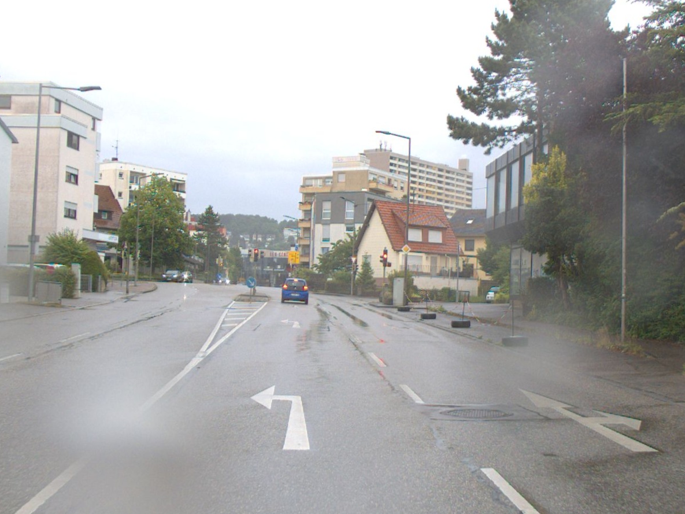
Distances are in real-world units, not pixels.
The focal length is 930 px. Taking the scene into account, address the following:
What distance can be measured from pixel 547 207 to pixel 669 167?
30.8 ft

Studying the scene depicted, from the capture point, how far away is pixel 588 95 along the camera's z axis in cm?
2227

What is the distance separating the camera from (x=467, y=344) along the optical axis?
2187cm

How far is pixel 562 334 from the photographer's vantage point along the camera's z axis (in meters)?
25.5

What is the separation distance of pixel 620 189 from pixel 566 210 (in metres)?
6.26

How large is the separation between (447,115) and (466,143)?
1.30m

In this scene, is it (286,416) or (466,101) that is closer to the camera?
(286,416)

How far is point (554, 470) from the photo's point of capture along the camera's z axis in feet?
24.4

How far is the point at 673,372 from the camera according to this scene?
50.6 feet

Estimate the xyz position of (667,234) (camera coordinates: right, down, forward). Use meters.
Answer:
(7.10, -0.46, 20.32)

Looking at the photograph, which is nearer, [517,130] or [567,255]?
[567,255]

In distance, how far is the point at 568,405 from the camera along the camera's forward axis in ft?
36.8

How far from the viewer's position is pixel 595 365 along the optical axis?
16475 millimetres

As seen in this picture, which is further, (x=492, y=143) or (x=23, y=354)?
(x=492, y=143)

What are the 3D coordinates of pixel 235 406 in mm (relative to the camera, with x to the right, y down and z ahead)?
(-1262, 1685, 11021)

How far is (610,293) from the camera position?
28558mm

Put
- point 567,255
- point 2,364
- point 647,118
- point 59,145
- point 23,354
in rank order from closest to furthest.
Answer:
point 2,364 < point 23,354 < point 647,118 < point 567,255 < point 59,145

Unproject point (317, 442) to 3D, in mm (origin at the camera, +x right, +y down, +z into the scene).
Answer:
(-239, 1648, 8704)

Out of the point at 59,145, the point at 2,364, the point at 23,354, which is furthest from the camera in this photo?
the point at 59,145

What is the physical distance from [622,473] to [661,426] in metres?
2.53

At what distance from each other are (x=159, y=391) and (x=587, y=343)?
512 inches

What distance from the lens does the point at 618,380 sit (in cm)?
1416

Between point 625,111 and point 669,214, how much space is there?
7.94ft
